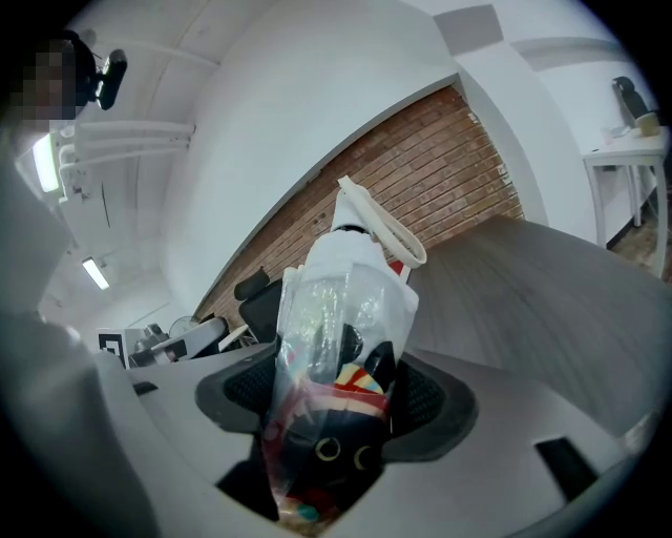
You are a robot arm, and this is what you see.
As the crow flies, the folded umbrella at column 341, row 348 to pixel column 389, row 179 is 950 millimetres.
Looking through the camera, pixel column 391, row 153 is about 735 millimetres away.
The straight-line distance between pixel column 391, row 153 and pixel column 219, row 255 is 1729 millimetres.
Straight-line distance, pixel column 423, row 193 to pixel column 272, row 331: 1413 millimetres.
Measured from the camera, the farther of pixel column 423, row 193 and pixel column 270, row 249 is pixel column 270, row 249.
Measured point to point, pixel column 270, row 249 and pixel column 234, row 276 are 779 millimetres apart.
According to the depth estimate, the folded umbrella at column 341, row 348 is 55 millimetres from the camera.
